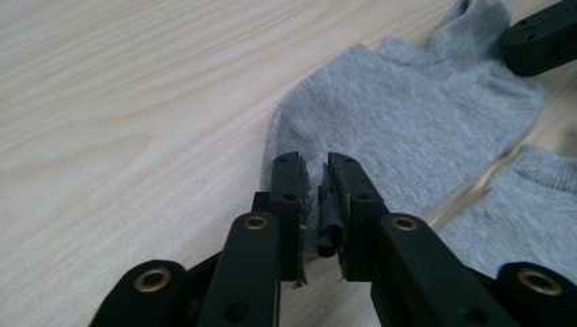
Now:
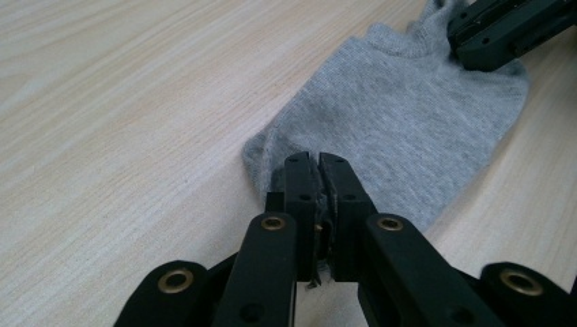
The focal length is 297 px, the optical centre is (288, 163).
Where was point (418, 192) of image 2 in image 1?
moved
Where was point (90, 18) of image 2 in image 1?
[213, 70]
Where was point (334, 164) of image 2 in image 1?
on the gripper
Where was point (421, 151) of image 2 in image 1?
moved
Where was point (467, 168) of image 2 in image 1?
moved
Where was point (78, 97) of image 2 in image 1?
[200, 170]
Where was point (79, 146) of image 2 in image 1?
[201, 237]
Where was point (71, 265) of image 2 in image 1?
out of view
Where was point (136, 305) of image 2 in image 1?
on the gripper
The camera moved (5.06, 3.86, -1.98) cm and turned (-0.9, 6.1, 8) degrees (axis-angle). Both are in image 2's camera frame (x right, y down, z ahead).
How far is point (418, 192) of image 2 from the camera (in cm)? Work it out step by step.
Same point in image 1: it moved, so can't triangulate
Depth by eye ≈ 10.7 cm
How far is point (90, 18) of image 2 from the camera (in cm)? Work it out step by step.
Same point in image 1: (213, 70)
Lens distortion: small
Without the rotation = (213, 70) rotated by (0.9, -6.1, -8) degrees = (165, 76)
Parallax in x = 165 − 90 = 75 px
Pixels from centre = 165 − 288 = -123 px
Depth = (focal length × move right − pixels from centre × move ahead) / parallax = (297 × 5.06 − (-123) × (-1.98)) / 75 = (1502.82 − 243.54) / 75 = 1259.28 / 75 = 16.8 cm
